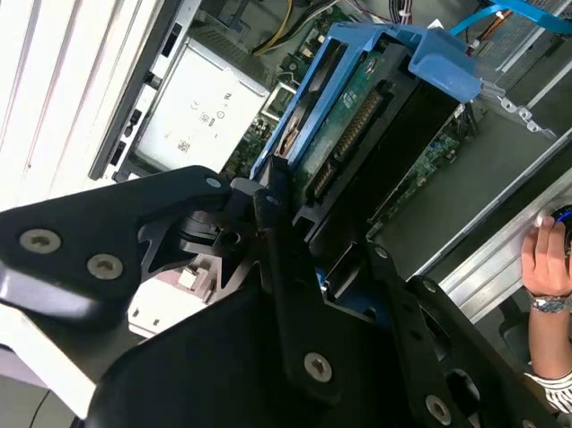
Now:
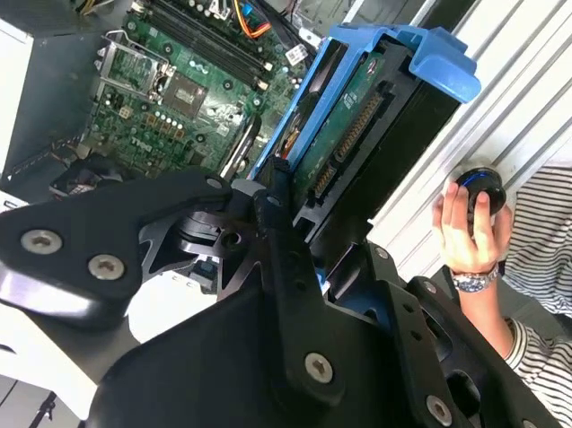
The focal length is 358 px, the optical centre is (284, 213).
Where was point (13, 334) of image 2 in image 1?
on the gripper
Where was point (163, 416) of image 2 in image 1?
on the gripper
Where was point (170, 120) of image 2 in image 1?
hidden
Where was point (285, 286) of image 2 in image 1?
on the gripper
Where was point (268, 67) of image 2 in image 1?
hidden
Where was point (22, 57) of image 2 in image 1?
[252, 106]
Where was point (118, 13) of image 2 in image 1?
[277, 54]
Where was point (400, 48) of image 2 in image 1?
on the gripper
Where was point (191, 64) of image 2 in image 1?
hidden
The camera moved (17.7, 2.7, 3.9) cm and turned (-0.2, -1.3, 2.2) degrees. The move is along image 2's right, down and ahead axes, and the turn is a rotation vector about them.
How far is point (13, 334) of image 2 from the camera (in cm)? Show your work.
In image 1: it moves with the camera, so can't triangulate
Depth by eye ~ 6.5 cm
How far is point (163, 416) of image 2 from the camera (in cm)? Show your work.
In image 1: it moves with the camera, so can't triangulate
Depth by eye ~ 5.2 cm
